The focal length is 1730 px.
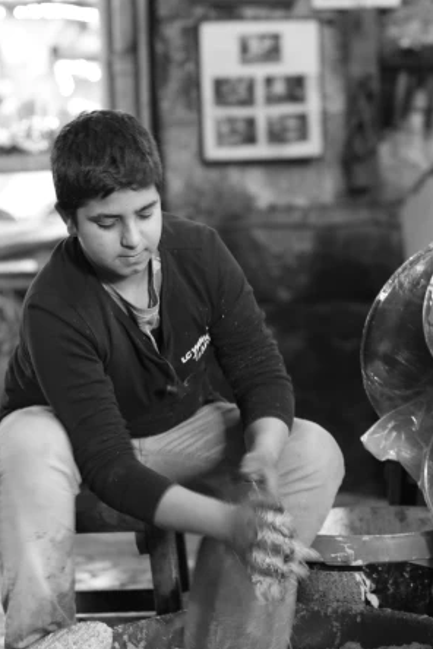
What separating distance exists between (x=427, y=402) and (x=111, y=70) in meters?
3.84

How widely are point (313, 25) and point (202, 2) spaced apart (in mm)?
485

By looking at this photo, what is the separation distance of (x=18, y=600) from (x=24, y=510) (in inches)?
6.9

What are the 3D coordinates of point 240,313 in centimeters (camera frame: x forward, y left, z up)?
(368, -5, 2)

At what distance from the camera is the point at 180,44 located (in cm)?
720

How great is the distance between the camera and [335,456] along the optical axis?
12.0 ft

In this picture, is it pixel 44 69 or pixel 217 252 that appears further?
pixel 44 69

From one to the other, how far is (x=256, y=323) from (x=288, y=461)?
309mm

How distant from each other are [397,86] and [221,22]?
0.82m

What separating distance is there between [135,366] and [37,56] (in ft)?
18.9

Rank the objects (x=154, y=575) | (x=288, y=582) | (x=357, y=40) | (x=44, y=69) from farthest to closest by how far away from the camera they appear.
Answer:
(x=44, y=69) → (x=357, y=40) → (x=154, y=575) → (x=288, y=582)

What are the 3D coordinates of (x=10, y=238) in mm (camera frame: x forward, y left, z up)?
(7898, 939, 391)

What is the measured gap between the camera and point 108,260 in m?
3.39

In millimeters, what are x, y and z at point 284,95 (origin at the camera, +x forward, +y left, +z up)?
(7301, -287, 965)

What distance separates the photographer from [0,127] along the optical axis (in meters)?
7.69

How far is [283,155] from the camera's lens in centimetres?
733

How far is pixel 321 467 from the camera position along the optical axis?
3610mm

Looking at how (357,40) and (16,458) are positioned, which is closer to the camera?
(16,458)

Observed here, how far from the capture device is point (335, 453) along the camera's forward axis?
3.67 metres

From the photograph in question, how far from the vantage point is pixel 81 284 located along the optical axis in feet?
11.4

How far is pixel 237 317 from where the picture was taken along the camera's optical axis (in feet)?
12.0

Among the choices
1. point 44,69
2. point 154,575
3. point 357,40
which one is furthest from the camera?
point 44,69
